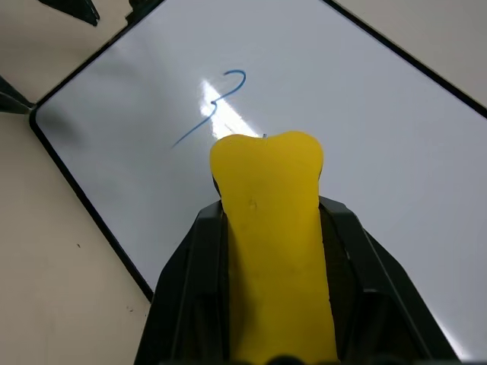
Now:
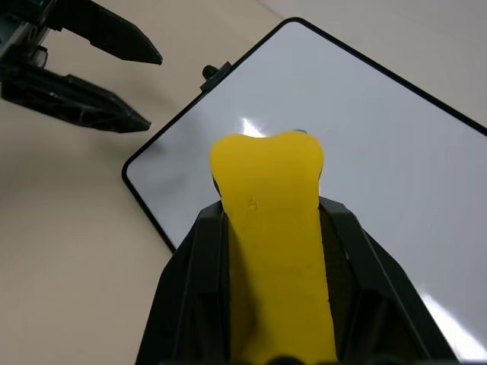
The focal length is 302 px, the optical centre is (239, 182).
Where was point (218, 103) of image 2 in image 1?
[148, 37]
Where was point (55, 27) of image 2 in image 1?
out of view
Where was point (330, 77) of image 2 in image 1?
[276, 10]
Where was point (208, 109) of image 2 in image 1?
[136, 44]
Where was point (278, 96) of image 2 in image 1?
[217, 31]
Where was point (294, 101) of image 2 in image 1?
[235, 36]
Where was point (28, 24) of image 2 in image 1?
out of view
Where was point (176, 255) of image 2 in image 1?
on the gripper
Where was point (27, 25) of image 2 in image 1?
out of view
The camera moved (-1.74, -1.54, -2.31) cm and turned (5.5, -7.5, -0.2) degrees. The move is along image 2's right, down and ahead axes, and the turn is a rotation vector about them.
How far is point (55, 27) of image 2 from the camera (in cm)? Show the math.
Same point in image 1: out of view, so can't triangulate
Depth ≈ 19.1 cm
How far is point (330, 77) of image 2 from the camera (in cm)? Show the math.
Same point in image 1: (276, 10)
Lens distortion: small
Corrected for the turn = (276, 10) rotated by (-5.5, 7.5, 0.2) degrees = (315, 43)
Disparity in y = 43 − 77 = -34 px
Pixels from centre = 43 − 182 = -139 px
Depth = (focal length × move down − pixels from centre × move ahead) / disparity = (302 × (-1.54) − (-139) × (-2.31)) / (-34) = (-465.08 − 321.09) / (-34) = -786.17 / (-34) = 23.1 cm
